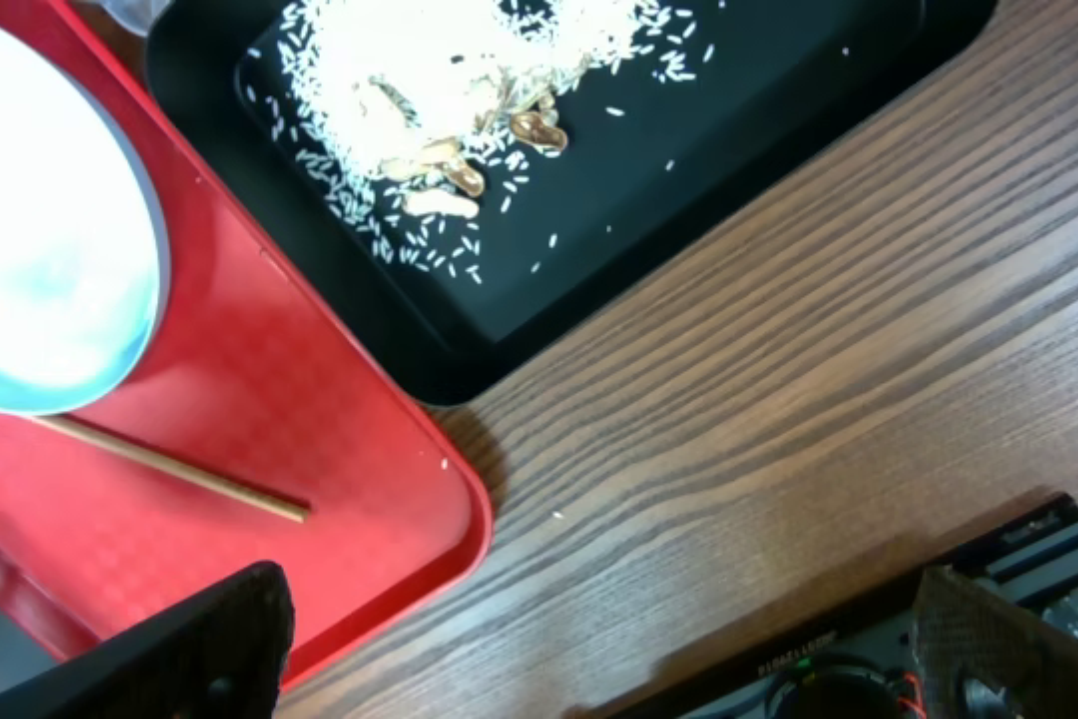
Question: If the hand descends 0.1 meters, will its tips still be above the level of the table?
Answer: yes

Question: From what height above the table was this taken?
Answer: 0.289 meters

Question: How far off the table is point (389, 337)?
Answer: 0.015 meters

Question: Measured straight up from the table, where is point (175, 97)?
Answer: 0.029 meters

